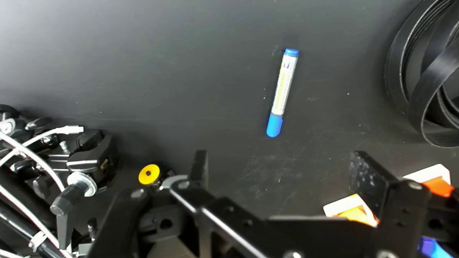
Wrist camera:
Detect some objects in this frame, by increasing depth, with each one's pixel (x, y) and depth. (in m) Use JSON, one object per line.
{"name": "black metal clamp", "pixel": [91, 159], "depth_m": 0.317}
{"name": "black rubber belt", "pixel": [429, 109], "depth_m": 0.330}
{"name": "blue whiteboard marker", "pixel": [290, 58], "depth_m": 0.336}
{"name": "blue plastic object", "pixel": [275, 122], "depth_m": 0.384}
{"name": "yellow round cap", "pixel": [150, 173], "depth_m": 0.395}
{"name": "orange and white object", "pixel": [436, 177], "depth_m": 0.448}

